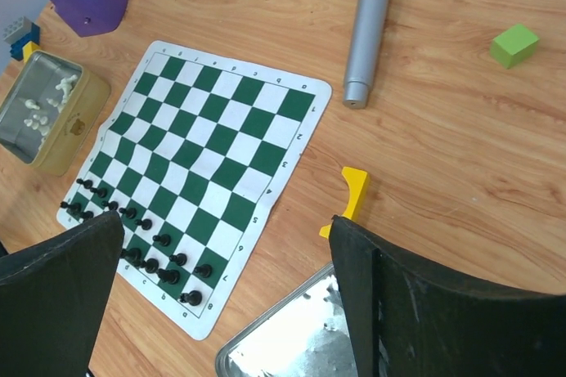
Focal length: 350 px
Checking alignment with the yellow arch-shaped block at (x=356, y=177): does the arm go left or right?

Right.

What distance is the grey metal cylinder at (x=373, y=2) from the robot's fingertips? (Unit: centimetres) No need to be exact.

35 centimetres.

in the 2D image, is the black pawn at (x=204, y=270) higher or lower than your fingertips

Lower.

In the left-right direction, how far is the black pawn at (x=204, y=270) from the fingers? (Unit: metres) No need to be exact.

Left: 0.03 metres.

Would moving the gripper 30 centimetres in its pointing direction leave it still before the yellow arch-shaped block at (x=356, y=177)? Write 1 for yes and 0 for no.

0

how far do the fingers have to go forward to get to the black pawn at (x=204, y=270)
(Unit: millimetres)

97 millimetres.

